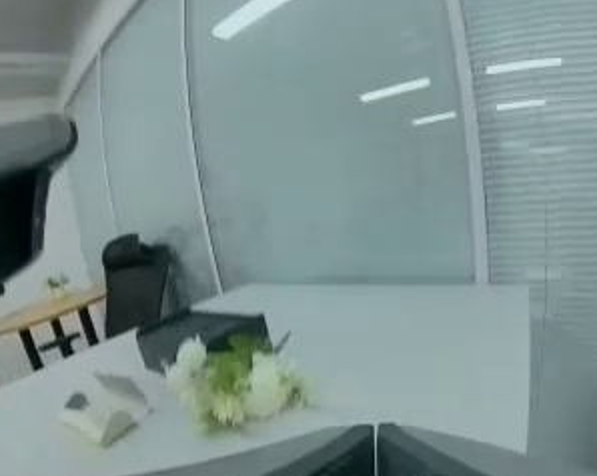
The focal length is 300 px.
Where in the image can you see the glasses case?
(101, 413)

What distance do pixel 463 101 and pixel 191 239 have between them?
1.296 metres

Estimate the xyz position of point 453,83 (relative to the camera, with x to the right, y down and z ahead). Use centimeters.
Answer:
(37.5, -41.4, 67.9)

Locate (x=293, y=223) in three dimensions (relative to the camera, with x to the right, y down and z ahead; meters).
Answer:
(-0.018, -0.053, 1.079)

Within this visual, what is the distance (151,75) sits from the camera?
1.536 metres

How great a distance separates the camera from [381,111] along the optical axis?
0.815 m

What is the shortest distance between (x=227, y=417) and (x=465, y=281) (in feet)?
2.214

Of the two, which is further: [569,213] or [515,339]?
[569,213]

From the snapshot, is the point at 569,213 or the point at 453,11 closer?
the point at 569,213

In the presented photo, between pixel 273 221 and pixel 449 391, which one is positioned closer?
pixel 449 391

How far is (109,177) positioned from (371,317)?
2.142 metres

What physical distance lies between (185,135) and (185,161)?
0.117 meters

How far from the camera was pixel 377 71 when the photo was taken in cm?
80.4

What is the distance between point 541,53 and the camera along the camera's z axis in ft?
1.732

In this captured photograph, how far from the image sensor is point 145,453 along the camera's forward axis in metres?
0.328

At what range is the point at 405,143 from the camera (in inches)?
31.01

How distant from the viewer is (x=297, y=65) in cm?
96.6

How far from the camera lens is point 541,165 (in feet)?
1.872
